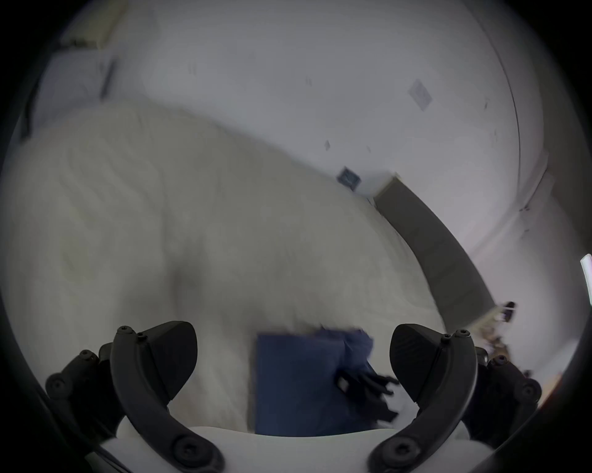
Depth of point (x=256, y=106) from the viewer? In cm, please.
about 79.1 centimetres
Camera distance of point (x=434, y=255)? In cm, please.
about 75.7 centimetres
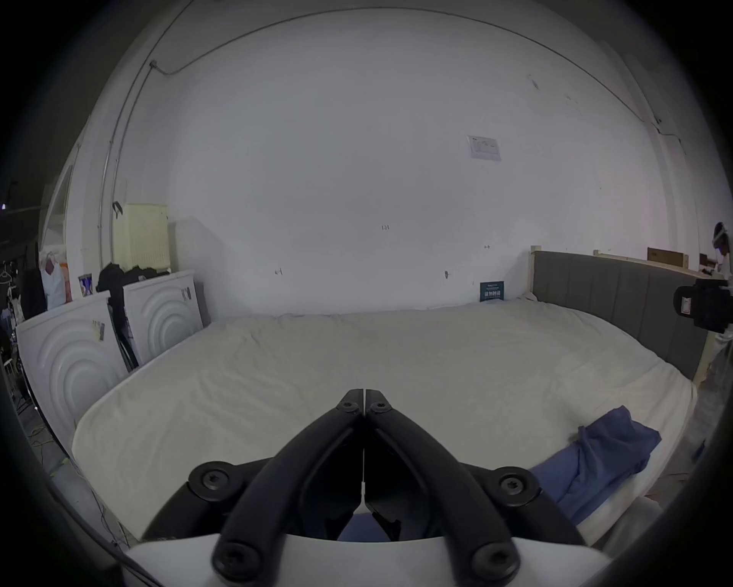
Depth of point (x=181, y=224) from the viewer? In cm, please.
about 116.0 centimetres
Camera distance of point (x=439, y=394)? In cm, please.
about 46.5 centimetres
